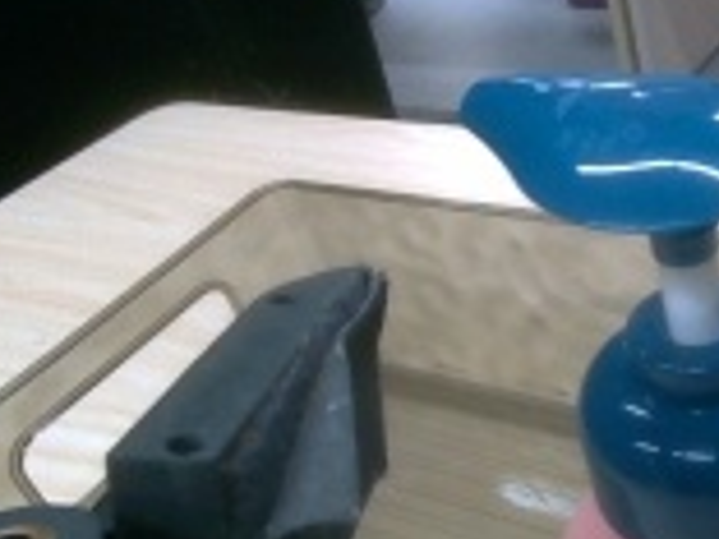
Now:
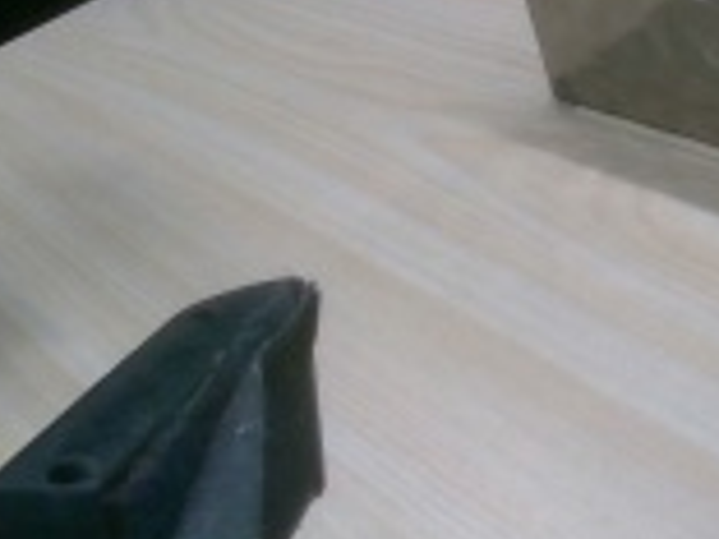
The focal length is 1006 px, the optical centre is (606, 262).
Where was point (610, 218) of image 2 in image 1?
out of view
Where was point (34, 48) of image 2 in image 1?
out of view
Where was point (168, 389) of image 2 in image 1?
on the gripper
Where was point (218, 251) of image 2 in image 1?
out of view
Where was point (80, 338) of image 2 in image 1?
out of view
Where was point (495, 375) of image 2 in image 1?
out of view
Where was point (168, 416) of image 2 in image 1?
on the gripper
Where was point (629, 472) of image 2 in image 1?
out of view
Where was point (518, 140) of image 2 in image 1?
out of view
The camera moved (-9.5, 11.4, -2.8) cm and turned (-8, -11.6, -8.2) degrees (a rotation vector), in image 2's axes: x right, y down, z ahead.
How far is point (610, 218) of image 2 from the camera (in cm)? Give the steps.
Match in image 1: out of view, so can't triangulate
Estimated depth ≈ 29.3 cm
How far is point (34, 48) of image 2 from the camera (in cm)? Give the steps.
Match in image 1: out of view, so can't triangulate
Estimated depth ≈ 48.1 cm
